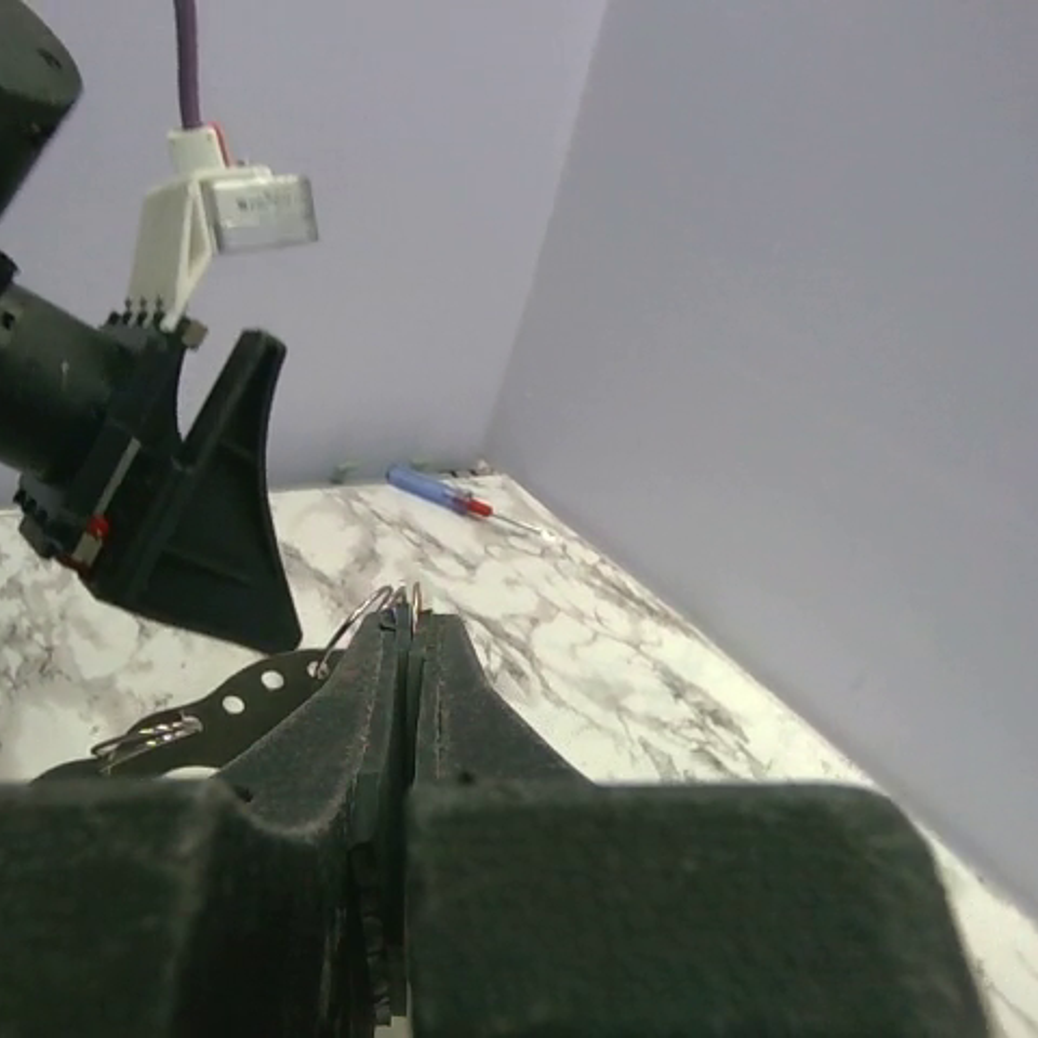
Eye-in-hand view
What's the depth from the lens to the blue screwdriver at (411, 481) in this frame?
91.1 centimeters
